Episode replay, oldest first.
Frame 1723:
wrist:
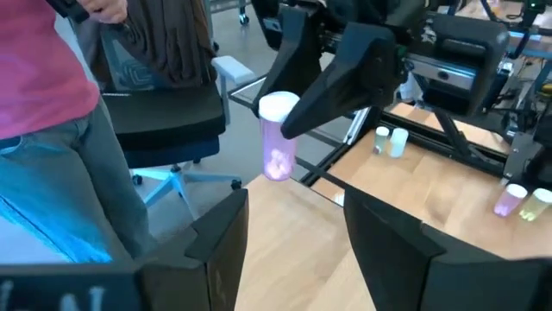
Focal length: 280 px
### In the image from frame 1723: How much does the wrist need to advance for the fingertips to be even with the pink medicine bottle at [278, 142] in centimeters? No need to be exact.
8 centimetres

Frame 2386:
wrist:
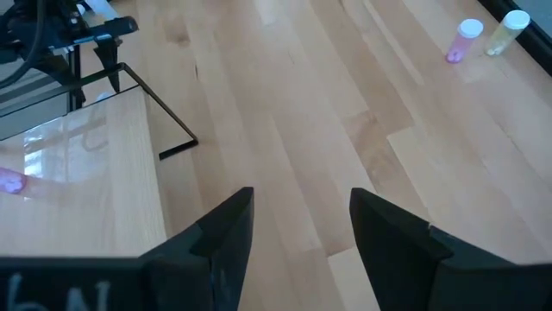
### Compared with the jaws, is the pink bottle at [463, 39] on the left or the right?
right

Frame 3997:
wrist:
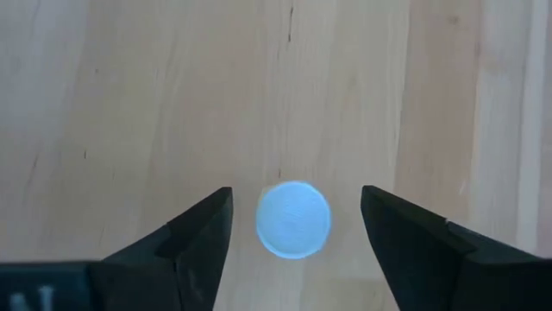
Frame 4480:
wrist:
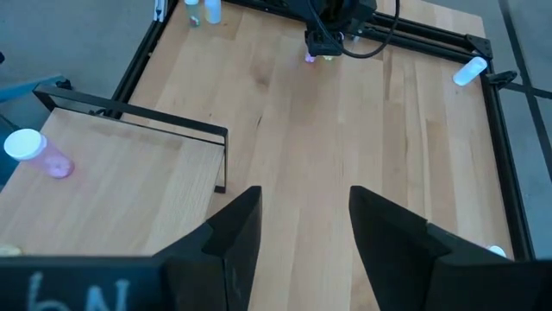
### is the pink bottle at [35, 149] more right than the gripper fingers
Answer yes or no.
no

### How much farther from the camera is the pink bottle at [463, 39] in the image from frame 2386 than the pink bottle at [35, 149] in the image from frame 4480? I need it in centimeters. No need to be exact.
14 centimetres

